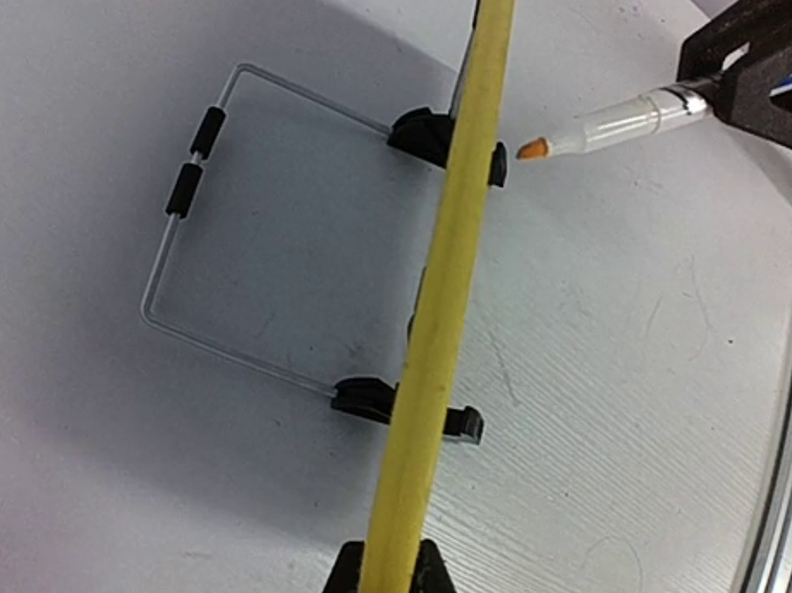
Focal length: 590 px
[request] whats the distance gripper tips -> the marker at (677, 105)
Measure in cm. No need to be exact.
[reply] It measures 12 centimetres.
